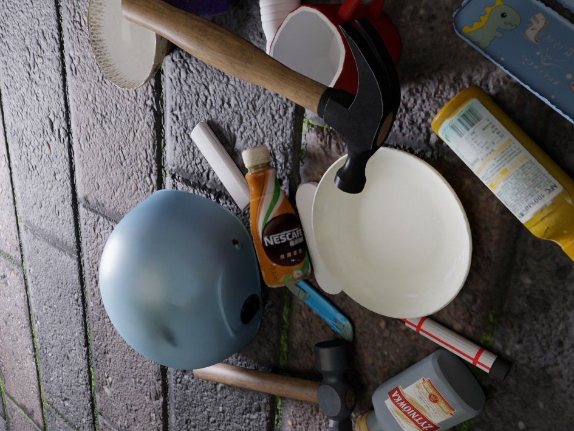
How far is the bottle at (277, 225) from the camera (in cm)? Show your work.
Edge pixels: (255, 146), (290, 284)
Real span across the line of sight ≈ 17.1 cm
Span in the image = √((290 − 255)² + (284 − 146)²) = 142 px
Focal length ≈ 560 px
Distance from the camera = focal length × real span ÷ span in the image = 560 × 17.1 ÷ 142 = 67.4 cm
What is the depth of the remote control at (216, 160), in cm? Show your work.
Edge pixels: (195, 125), (249, 203)
Real span across the line of sight ≈ 12.5 cm
Span in the image = √((249 − 195)² + (203 − 125)²) = 95 px
Distance from the camera = focal length × real span ÷ span in the image = 560 × 12.5 ÷ 95 = 73.7 cm
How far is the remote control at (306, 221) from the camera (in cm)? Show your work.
Edge pixels: (304, 183), (330, 294)
Real span across the line of sight ≈ 13.4 cm
Span in the image = √((330 − 304)² + (294 − 183)²) = 114 px
Distance from the camera = focal length × real span ÷ span in the image = 560 × 13.4 ÷ 114 = 65.8 cm
